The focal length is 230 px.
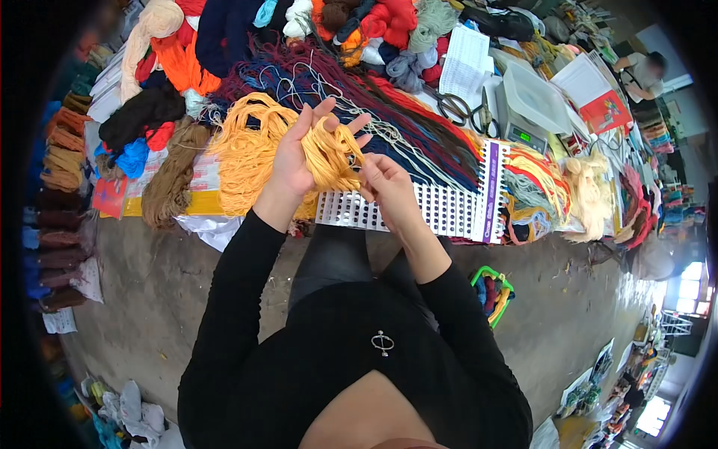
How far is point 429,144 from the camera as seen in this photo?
46.1 centimetres

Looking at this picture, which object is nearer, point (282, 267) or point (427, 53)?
point (427, 53)

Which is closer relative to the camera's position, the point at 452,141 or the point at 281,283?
the point at 452,141

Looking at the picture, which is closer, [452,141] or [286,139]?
[286,139]

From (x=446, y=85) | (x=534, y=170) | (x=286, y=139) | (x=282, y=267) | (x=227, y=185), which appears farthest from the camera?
(x=282, y=267)

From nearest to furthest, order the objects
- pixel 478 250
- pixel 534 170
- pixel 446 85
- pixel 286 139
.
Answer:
1. pixel 286 139
2. pixel 534 170
3. pixel 446 85
4. pixel 478 250

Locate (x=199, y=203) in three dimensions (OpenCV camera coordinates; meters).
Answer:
(-0.450, -0.079, 0.459)

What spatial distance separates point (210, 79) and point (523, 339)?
7.426 ft

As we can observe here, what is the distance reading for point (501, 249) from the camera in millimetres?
1293

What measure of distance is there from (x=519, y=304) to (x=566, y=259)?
769 mm

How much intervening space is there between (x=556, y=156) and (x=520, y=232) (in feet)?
1.529

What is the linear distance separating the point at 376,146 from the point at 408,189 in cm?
21.0

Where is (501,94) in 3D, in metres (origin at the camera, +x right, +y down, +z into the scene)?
(0.440, -0.488, 0.601)

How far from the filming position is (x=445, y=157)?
0.465 meters

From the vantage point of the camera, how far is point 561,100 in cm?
52.0

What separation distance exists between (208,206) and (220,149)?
151mm

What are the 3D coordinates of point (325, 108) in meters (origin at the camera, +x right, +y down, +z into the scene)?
(-0.061, -0.155, 0.247)

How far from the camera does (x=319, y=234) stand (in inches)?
23.94

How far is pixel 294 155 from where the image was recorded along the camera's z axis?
0.278m

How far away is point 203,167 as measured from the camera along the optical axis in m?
0.460

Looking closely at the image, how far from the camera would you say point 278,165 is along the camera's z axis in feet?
0.918

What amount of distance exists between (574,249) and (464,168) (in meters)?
2.028

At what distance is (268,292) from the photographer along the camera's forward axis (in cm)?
108.9
